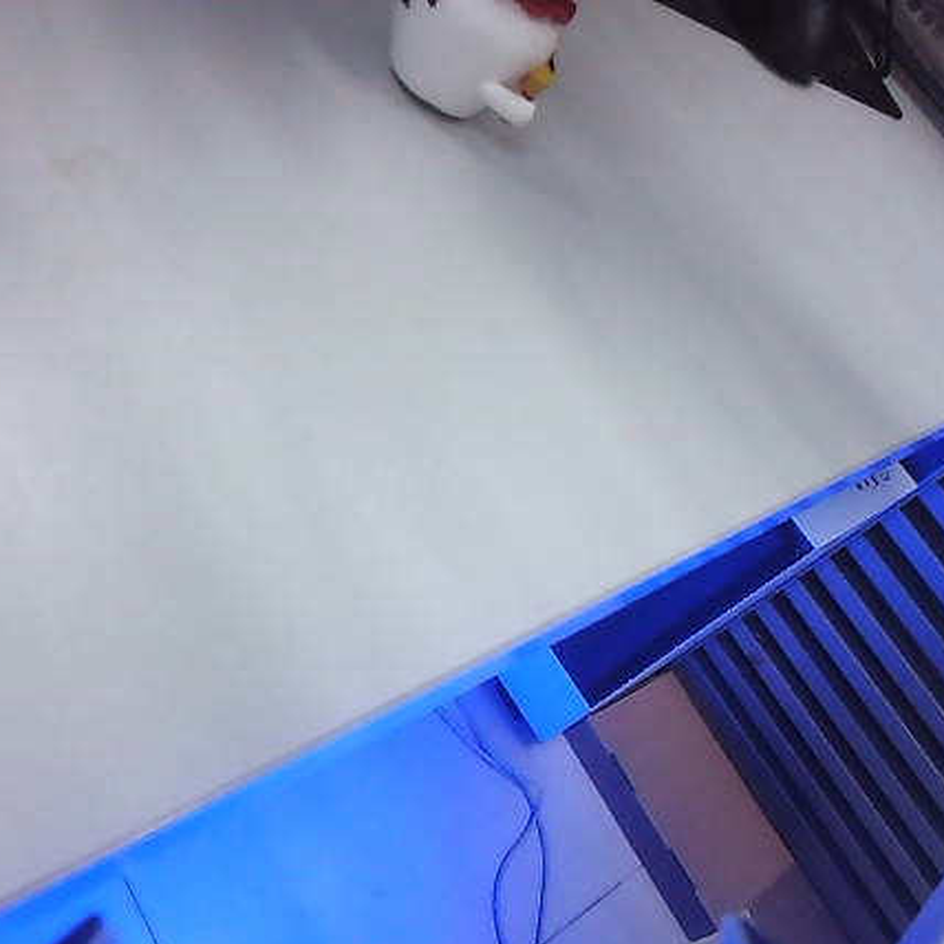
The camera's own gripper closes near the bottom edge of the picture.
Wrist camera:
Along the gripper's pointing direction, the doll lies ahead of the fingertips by 262 millimetres.
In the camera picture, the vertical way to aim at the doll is up.
